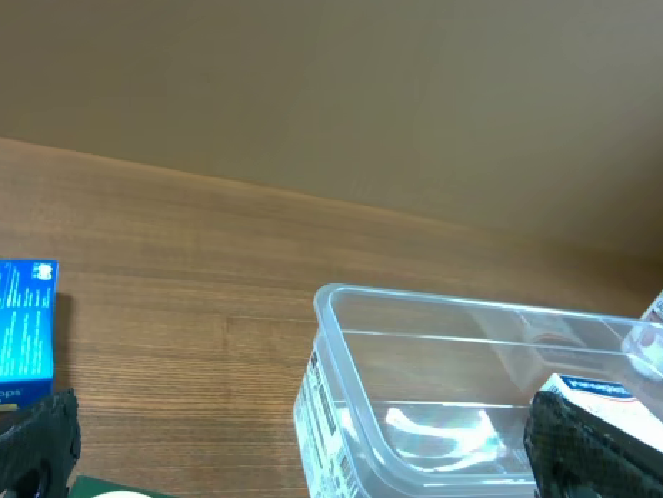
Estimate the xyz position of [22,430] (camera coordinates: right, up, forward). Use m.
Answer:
(-0.052, -0.030, 0.074)

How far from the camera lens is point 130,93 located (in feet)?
1.74

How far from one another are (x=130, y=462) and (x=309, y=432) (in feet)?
0.33

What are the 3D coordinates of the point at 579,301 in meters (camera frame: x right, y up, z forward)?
(0.328, -0.069, 0.633)

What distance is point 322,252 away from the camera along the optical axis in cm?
52.6

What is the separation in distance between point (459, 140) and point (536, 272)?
216 millimetres

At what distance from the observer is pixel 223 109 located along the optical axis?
56.6 cm

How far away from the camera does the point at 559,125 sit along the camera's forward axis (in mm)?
682

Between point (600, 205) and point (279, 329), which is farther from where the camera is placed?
point (600, 205)

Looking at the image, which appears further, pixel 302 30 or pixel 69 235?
pixel 302 30

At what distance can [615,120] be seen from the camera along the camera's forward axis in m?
0.70

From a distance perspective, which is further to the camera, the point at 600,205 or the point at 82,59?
the point at 600,205

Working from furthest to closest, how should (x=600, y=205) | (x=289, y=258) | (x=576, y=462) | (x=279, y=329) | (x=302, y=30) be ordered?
(x=600, y=205)
(x=302, y=30)
(x=289, y=258)
(x=279, y=329)
(x=576, y=462)

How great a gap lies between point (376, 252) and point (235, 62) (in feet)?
0.92

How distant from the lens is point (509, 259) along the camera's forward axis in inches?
26.86

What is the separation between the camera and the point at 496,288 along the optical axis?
587mm

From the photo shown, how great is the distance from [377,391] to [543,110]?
50.8 cm

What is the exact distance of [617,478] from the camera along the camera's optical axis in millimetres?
71

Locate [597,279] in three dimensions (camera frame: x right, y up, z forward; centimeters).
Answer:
(40.2, -4.6, 72.1)

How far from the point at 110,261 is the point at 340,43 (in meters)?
0.36

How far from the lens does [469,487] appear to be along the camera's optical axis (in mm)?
181

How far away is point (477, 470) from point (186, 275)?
11.00 inches

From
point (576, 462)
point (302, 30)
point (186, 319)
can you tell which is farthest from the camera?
point (302, 30)
